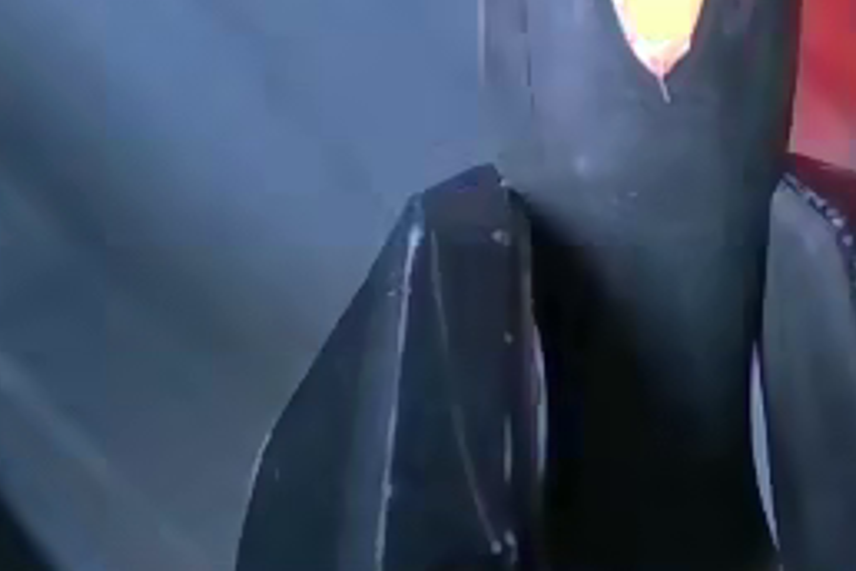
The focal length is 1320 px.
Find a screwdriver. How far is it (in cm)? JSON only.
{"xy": [635, 51], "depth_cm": 8.9}
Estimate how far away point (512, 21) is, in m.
0.094
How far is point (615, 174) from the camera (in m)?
0.089
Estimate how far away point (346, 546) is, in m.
0.064
